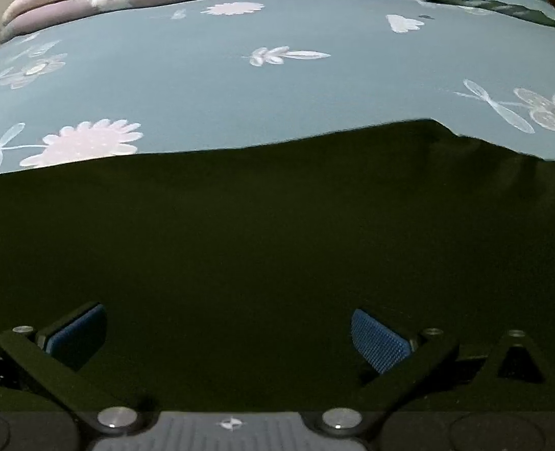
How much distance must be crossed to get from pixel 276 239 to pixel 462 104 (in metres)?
0.290

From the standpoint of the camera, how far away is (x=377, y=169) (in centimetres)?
27.3

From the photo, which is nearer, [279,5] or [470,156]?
[470,156]

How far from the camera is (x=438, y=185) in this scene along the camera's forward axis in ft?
0.846

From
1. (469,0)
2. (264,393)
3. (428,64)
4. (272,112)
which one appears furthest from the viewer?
(469,0)

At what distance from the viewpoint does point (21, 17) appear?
1.123m

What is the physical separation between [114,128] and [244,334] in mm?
306

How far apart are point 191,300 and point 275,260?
54mm

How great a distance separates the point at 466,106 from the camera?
0.373 m

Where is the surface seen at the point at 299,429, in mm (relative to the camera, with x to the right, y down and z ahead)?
(4, 34, 57)

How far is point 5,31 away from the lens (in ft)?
3.822

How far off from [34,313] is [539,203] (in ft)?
1.173

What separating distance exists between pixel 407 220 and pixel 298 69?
30.4 cm

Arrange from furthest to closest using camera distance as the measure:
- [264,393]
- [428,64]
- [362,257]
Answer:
[428,64]
[362,257]
[264,393]

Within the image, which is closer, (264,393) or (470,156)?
(264,393)

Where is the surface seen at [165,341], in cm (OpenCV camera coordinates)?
(-5.8, 6.2, 19.0)

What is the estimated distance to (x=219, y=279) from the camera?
0.712 feet

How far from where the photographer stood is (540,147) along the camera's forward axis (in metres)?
0.312

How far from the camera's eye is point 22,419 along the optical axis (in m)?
0.049

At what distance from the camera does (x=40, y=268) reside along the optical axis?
0.230 metres

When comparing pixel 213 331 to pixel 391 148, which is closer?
pixel 213 331

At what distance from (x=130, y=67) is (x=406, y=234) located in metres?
0.513

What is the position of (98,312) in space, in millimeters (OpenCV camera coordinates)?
(-60, 30, 117)
